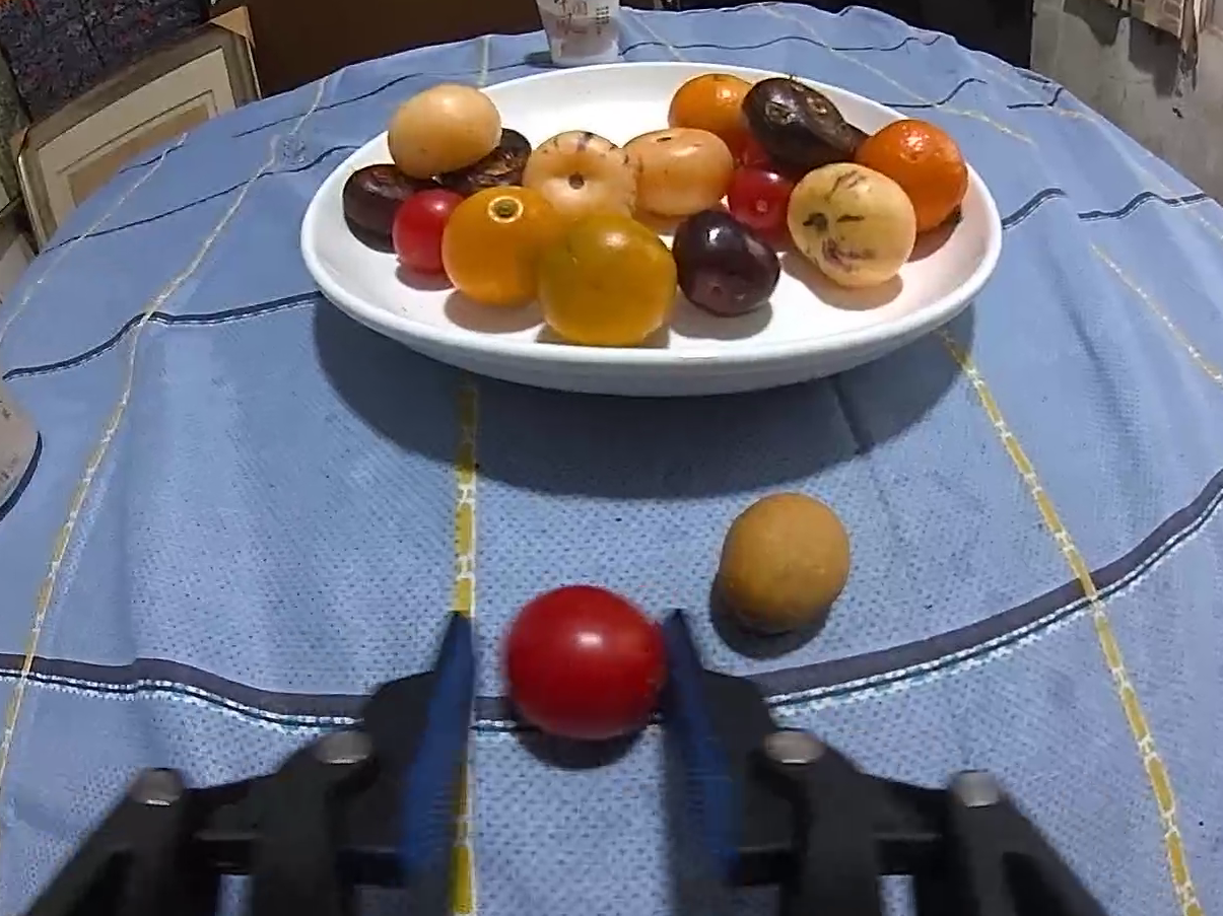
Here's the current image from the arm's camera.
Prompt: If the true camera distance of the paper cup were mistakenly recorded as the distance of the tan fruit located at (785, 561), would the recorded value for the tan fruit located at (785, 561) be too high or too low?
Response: too high

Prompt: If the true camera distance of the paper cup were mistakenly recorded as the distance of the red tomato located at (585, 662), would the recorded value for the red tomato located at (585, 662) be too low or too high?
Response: too high

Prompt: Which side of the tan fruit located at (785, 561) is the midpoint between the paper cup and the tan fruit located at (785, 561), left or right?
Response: left

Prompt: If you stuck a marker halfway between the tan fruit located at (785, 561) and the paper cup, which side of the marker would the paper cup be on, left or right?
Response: left

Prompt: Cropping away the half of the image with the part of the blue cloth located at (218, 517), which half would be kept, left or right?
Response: right

